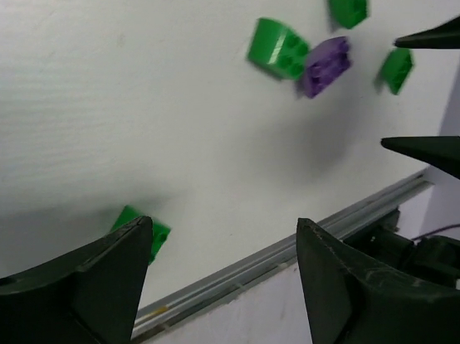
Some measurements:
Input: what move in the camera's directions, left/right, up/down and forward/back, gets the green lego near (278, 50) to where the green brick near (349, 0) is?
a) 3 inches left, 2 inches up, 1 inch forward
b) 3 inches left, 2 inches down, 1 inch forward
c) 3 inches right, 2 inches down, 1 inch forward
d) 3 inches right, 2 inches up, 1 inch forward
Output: d
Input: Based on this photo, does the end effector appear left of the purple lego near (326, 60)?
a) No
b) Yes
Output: b
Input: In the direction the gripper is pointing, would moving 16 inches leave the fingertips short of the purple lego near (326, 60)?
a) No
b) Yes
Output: a
